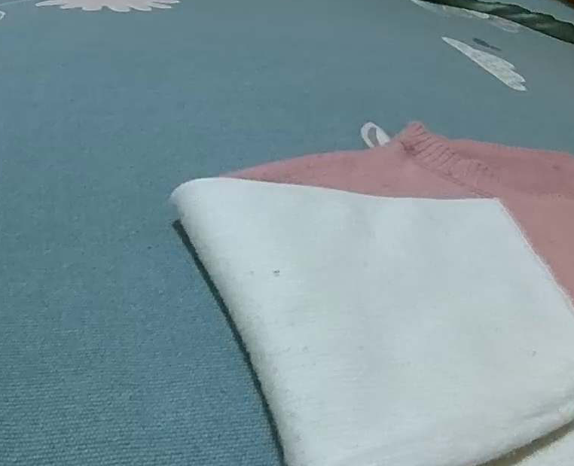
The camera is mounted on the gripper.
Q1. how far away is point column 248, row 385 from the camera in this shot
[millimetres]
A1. 171 millimetres

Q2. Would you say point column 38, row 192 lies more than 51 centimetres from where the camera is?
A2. no

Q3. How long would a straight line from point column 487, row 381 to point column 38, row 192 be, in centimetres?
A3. 19.8 centimetres

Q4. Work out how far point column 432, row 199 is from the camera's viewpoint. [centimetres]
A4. 26.2 centimetres

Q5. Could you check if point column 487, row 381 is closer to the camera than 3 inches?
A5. no

